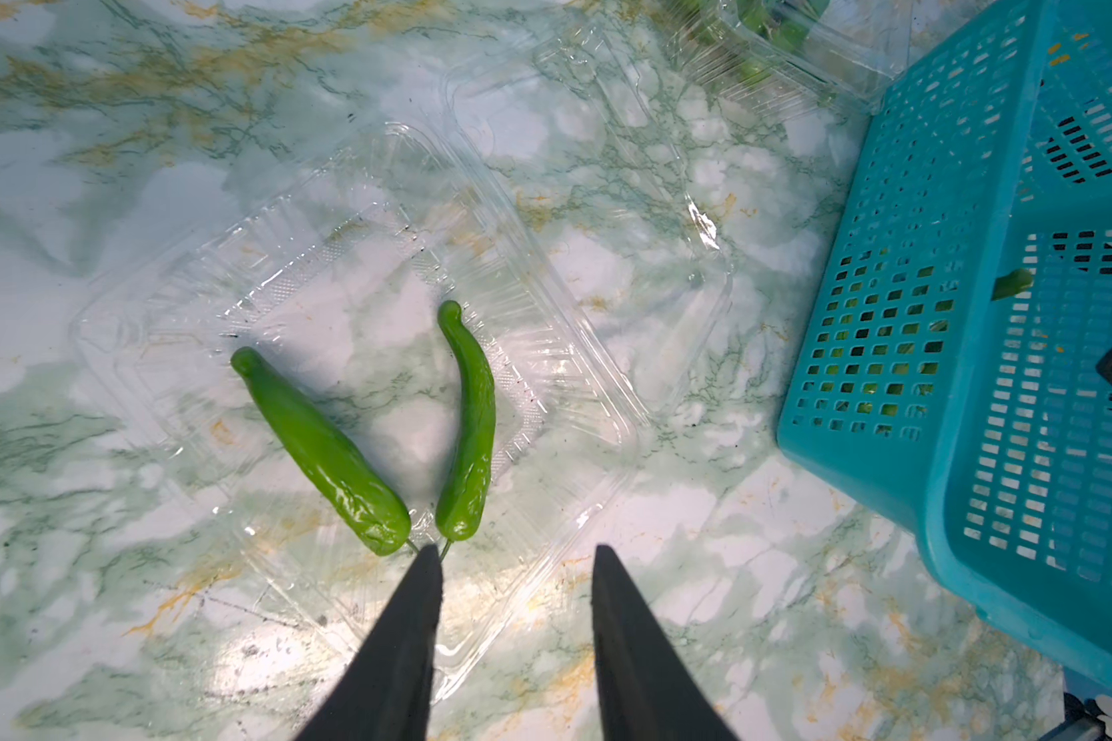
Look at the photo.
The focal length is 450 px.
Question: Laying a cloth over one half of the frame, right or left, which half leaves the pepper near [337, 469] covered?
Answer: Left

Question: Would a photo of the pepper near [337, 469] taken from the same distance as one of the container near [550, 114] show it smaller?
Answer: Yes

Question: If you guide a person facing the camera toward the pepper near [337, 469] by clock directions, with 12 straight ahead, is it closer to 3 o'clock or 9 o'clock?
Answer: 3 o'clock

